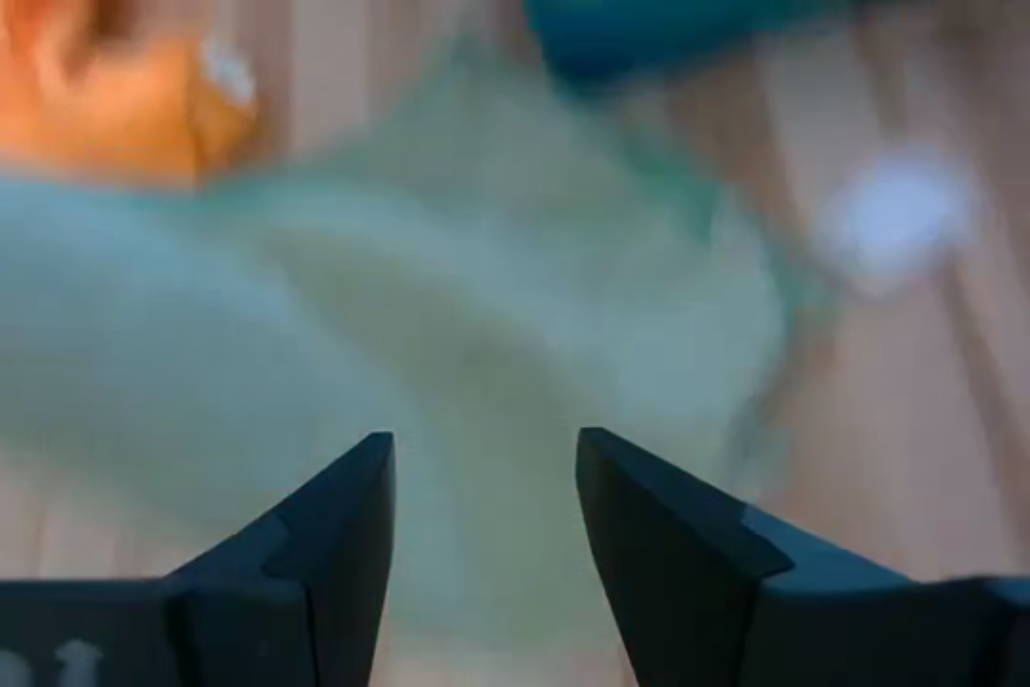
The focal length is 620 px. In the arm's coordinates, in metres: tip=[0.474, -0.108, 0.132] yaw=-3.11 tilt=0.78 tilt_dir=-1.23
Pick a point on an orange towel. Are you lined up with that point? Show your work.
Orange towel: pixel (6, 86)
Spot straight below the gripper: (558, 530)
Gap right in the picture: about -0.309 m
Gap up in the picture: about 0.269 m
Picture right, in the arm's axes = (cos(yaw), sin(yaw)) = (cos(-3.11), sin(-3.11)) = (-1.000, -0.032)
Picture up, in the arm's axes = (-sin(yaw), cos(yaw)) = (0.032, -1.000)
Move = gap right * picture right + gap up * picture up = -0.309 * (-1.000, -0.032) + 0.269 * (0.032, -1.000) = (0.318, -0.259) m
Target = tip + move = (0.474, -0.108) + (0.318, -0.259) = (0.792, -0.367) m
Length of the move = sqrt(0.318^2 + (-0.259)^2) = 0.410 m
Lined up (within 0.02 m)? 0.410 >= 0.02, so no
